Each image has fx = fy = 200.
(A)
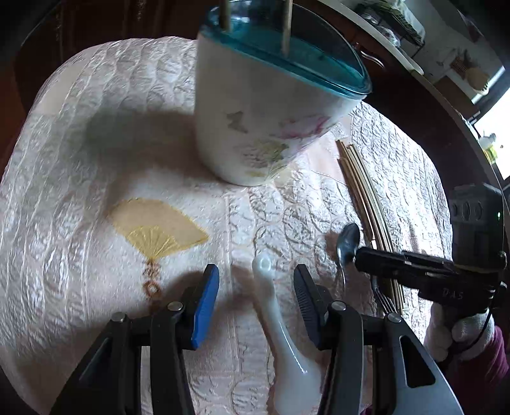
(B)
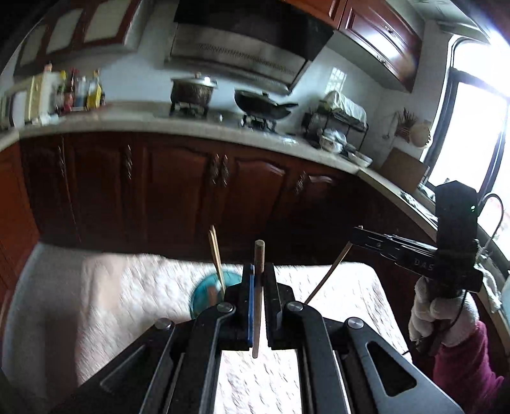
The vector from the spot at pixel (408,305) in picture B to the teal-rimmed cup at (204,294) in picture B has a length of 92.5 cm.
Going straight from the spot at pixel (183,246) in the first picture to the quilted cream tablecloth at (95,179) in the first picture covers 9.5 cm.
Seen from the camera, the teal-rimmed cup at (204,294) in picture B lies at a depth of 29.0 cm.
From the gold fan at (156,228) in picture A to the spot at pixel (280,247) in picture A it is 9.5 cm.
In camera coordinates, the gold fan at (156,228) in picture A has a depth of 12.4 cm.
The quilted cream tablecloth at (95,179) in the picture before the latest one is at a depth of 11.7 cm.
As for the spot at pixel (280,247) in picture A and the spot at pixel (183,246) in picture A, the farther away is the spot at pixel (280,247) in picture A.
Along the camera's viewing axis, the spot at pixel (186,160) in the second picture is 80.6 cm out.
